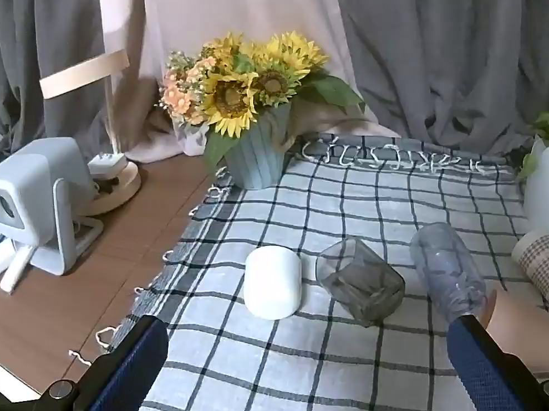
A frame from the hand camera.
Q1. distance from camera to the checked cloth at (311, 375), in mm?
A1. 325

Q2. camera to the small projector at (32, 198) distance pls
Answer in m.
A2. 0.359

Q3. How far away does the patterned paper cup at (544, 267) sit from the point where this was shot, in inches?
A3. 14.6

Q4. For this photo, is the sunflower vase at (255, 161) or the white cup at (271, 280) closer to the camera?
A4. white cup

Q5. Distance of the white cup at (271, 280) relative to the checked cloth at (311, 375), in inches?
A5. 4.4

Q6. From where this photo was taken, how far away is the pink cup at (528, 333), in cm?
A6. 28.3

